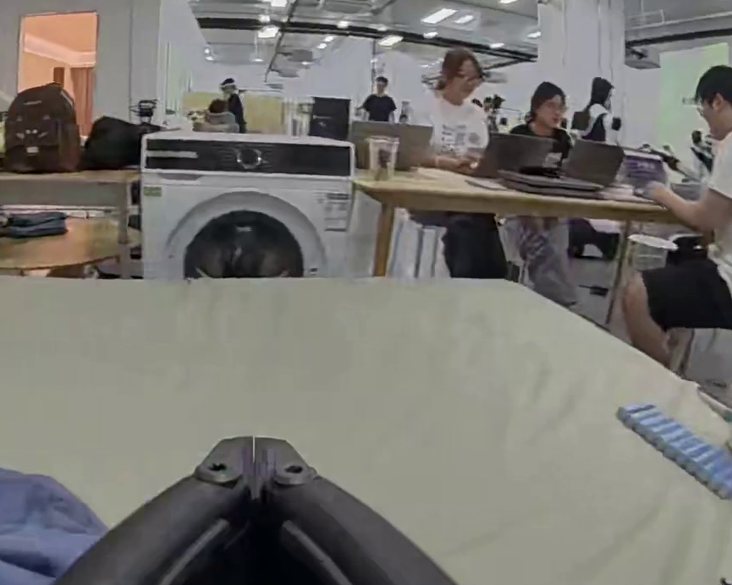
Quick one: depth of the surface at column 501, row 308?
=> 36.4 inches.
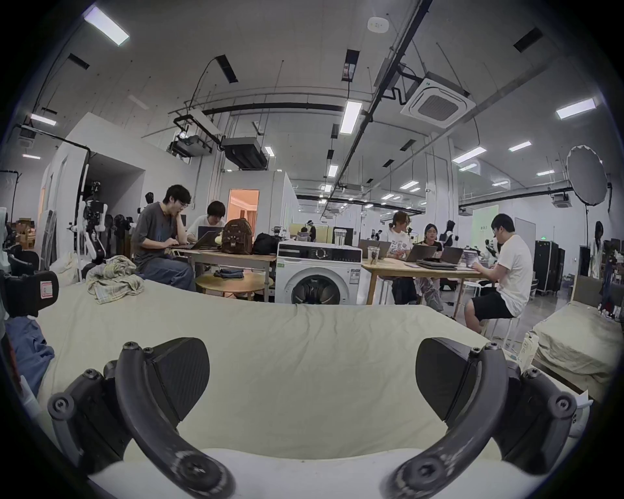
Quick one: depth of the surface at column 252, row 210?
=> 237.2 inches.
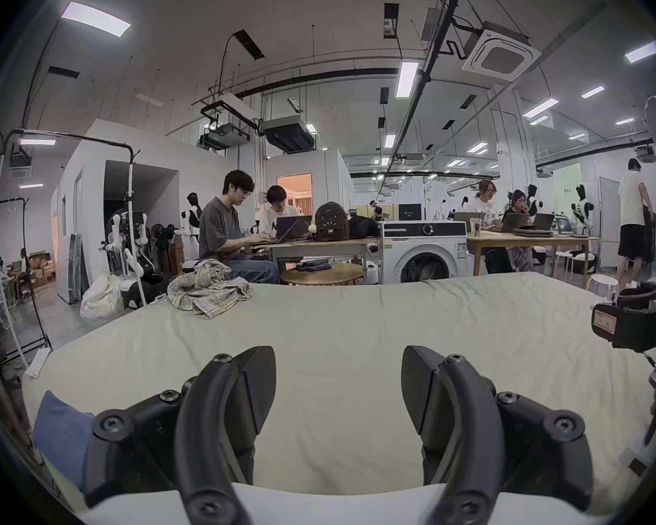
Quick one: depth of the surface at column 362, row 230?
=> 58.1 inches.
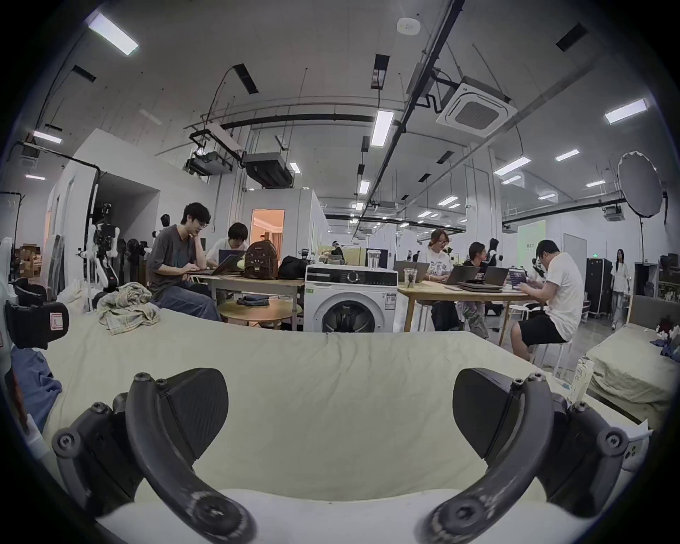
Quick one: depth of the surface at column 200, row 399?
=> 2.4 inches.
